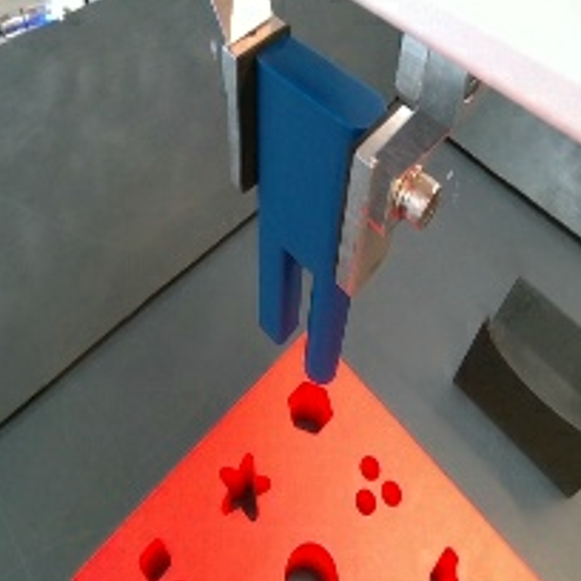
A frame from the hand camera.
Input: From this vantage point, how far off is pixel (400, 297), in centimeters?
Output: 48.0 centimeters
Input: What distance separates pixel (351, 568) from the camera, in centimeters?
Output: 30.0 centimeters
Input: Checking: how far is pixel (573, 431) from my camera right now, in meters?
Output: 0.355 meters
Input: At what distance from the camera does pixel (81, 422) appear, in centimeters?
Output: 38.7 centimeters
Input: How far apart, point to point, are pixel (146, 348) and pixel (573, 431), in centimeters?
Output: 37.2 centimeters
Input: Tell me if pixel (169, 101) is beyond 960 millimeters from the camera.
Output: nope
